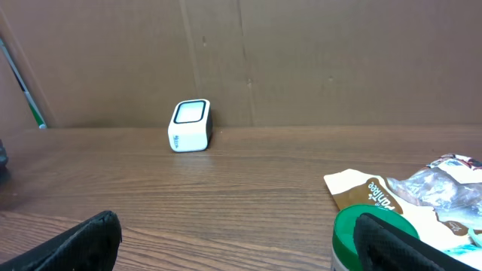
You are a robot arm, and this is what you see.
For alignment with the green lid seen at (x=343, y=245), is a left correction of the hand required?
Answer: No
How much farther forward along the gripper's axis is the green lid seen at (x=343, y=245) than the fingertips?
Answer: Roughly 7.2 cm.
